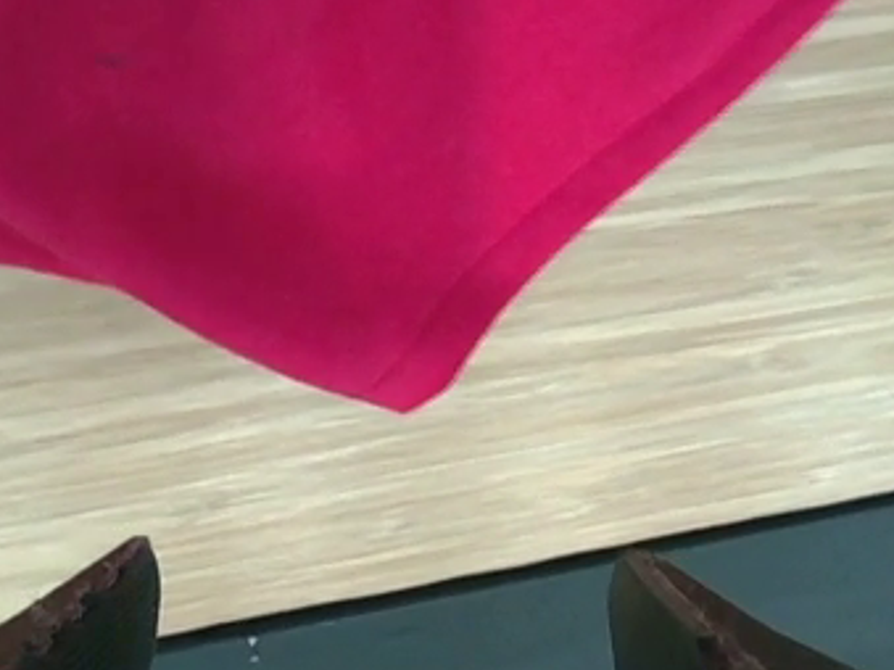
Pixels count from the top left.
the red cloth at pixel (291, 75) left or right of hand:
Left
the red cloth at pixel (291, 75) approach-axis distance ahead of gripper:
7.6 centimeters
